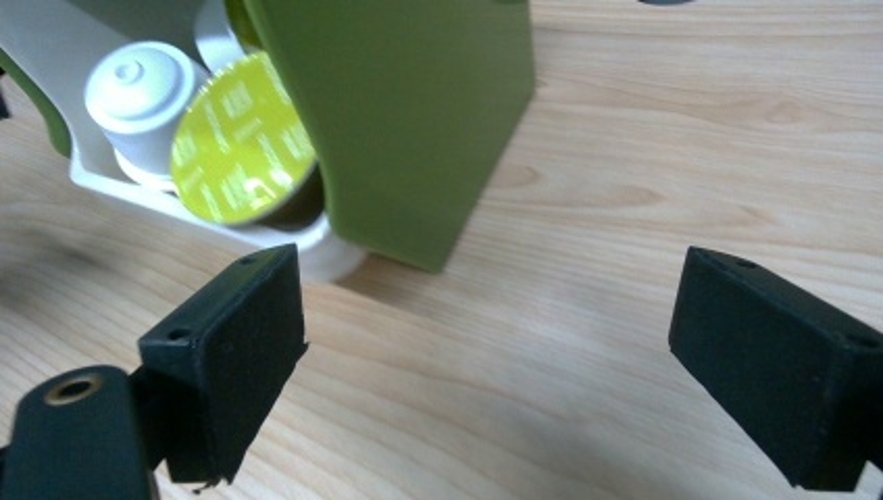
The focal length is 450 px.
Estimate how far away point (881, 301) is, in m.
0.138
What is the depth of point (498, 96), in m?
0.192
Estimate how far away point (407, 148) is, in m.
0.137
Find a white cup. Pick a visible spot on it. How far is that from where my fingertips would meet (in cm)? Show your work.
Where the fingertips would meet: pixel (476, 276), depth ≈ 11.2 cm
White cup: pixel (144, 82), depth ≈ 15.0 cm
Ahead = object depth − fingertip depth = 15.0 − 11.2 = 3.8 cm
Right of the fingertips ≈ -10.7 cm
Down from the fingertips ≈ -6.2 cm
Distance = √(ahead² + right² + down²) = √(3.8² + (-10.7)² + (-6.2)²) = 12.9 cm
